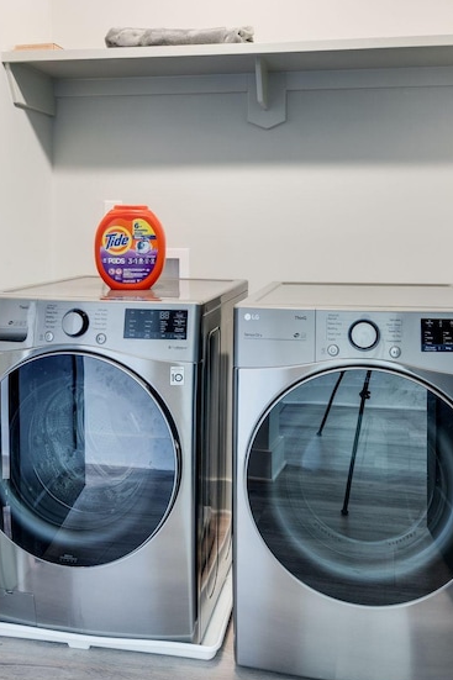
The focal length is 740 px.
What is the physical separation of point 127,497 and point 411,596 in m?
0.71

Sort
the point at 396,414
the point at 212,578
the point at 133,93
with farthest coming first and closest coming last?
the point at 133,93 → the point at 212,578 → the point at 396,414

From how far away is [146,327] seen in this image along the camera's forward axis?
182 cm

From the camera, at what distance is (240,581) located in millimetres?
1833

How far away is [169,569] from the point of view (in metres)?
1.88

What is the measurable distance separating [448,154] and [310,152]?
1.54ft

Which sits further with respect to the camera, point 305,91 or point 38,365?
point 305,91

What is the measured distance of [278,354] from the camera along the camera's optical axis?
68.2 inches

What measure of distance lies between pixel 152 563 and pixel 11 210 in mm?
1198

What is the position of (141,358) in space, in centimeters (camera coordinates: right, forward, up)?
(-21, 182, -4)

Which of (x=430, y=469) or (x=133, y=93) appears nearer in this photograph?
(x=430, y=469)

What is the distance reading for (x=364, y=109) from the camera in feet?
8.18

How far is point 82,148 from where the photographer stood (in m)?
2.67

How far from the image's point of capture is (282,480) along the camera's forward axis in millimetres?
1779

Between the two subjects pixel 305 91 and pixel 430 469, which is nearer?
pixel 430 469

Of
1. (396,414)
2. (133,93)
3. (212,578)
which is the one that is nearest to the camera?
(396,414)

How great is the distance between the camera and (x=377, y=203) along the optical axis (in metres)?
2.54

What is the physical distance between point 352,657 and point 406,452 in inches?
19.4

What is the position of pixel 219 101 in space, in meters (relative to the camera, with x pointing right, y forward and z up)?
(-0.03, 2.56, 0.85)

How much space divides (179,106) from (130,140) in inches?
8.6

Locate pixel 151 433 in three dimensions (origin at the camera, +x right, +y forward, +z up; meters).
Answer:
(-0.19, 1.87, -0.23)

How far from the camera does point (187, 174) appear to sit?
8.60 feet

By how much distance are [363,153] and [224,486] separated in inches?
49.3
